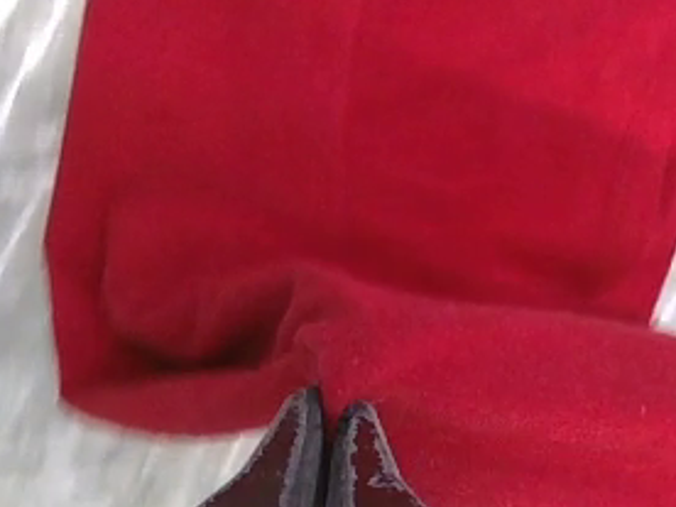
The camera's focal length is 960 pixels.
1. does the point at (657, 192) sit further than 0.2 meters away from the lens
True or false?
True
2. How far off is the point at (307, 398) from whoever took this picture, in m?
Roughly 0.14 meters
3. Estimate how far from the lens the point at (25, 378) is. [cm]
Roughly 29 centimeters
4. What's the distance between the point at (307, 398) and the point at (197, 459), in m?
Roughly 0.20 meters
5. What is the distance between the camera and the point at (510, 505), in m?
Roughly 0.18 meters
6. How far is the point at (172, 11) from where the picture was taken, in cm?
Roughly 28 centimeters
